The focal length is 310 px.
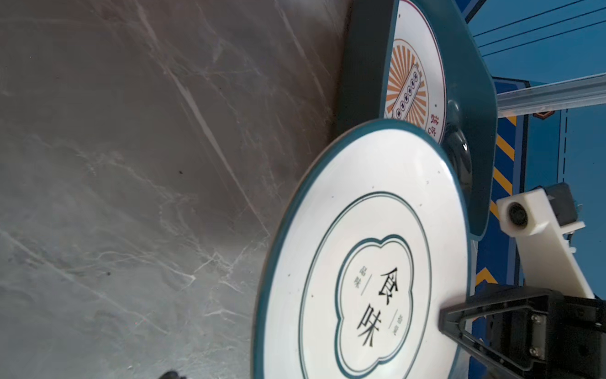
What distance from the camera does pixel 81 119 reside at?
185 millimetres

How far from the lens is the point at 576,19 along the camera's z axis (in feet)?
1.58

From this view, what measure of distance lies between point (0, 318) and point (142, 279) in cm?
6.1

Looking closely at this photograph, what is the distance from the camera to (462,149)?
47.8 centimetres

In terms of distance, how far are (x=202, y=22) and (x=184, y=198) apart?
0.12 meters

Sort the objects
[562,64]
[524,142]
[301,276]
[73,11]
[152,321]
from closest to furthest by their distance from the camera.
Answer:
[301,276], [73,11], [152,321], [562,64], [524,142]

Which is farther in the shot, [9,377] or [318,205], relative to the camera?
[9,377]

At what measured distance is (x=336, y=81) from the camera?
0.33 meters

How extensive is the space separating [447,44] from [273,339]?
0.45 meters

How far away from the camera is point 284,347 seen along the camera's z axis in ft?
0.38

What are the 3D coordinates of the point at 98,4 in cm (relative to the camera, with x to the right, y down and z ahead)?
(-11.3, -9.6, 19.2)

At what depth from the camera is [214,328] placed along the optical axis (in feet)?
0.77

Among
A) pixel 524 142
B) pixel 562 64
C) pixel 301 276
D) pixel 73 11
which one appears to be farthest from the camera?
pixel 524 142

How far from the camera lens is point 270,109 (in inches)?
10.67

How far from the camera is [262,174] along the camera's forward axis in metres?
0.27

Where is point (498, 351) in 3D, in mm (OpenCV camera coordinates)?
(138, 107, 196)

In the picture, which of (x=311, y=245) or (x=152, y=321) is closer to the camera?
(x=311, y=245)

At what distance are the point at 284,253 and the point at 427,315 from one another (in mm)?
141

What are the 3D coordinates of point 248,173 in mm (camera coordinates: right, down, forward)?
(-43, -12, 256)

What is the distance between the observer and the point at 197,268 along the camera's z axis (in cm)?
22.6

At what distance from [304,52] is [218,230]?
17.5 centimetres

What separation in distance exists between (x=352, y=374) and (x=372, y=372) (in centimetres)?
1.8

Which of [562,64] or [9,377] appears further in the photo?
[562,64]
